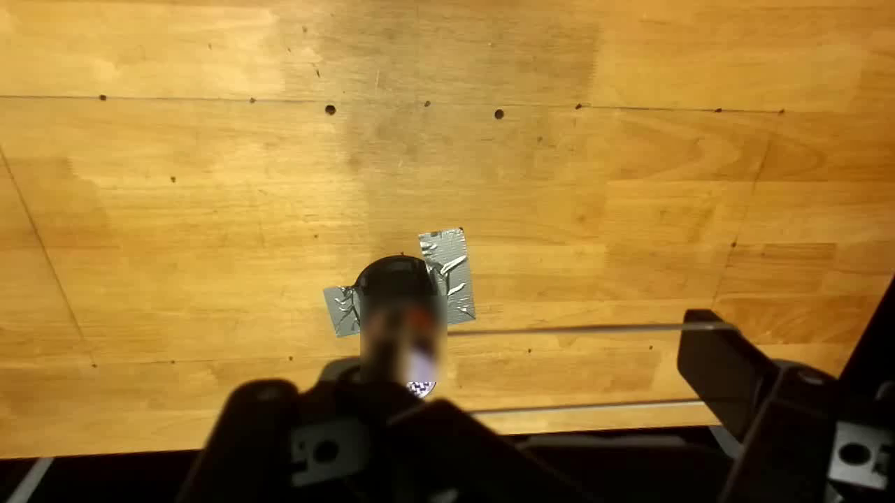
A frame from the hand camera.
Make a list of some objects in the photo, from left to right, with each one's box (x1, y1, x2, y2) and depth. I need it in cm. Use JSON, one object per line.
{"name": "silver duct tape", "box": [323, 286, 361, 337], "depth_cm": 58.9}
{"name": "silver duct tape", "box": [419, 228, 475, 325], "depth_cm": 56.7}

